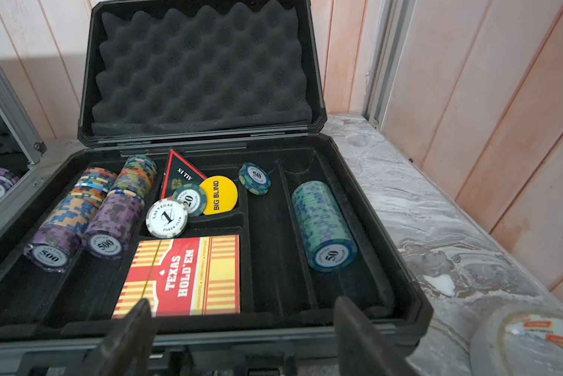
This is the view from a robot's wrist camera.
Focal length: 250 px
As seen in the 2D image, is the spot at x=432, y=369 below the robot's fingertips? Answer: Yes.
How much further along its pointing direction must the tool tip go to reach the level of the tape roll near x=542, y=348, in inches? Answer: 1.6 in.
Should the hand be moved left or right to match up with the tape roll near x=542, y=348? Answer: Right.
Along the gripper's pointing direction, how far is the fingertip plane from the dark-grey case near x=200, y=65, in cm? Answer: 33.8 cm.
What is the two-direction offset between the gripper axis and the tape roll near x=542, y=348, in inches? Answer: Right 7.9 in, down 3.5 in.
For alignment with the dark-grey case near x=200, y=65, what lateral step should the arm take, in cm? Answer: Left 7.1 cm.
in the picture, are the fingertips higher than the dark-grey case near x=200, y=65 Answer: No.
